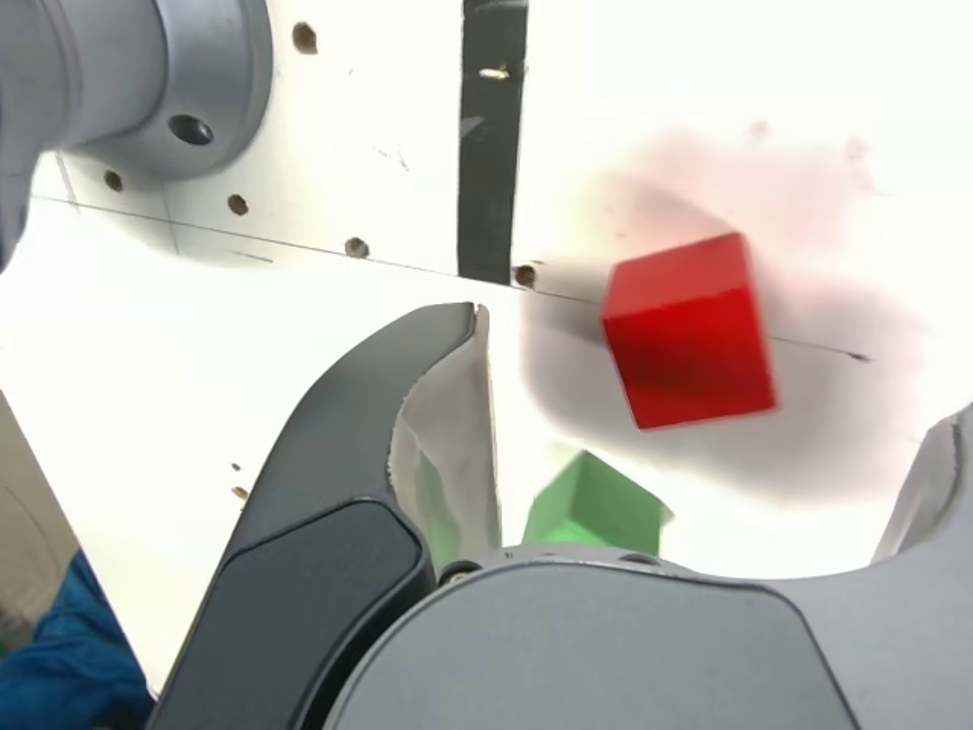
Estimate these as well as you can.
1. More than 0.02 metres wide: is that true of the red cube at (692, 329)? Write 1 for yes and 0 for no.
1
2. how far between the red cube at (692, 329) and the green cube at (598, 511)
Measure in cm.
Around 9.1 centimetres
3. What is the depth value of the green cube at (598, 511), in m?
Around 0.222 metres
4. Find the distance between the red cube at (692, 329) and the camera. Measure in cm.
Around 15.9 centimetres
